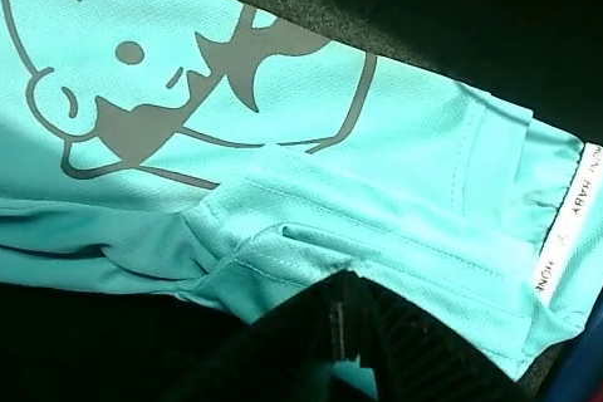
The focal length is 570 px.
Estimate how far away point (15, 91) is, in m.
0.206
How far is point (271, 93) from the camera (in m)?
0.225
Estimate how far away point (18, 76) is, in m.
0.207
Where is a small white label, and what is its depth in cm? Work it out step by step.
Location: (569, 220)
Endpoints: (538, 296), (600, 147)
Size in the image = √((600 - 538)² + (296 - 147)²) = 161 px
Real size ≈ 6.8 cm
Distance from the camera = focal length · real size / size in the image = 570 · 6.8 / 161 = 24.1 cm
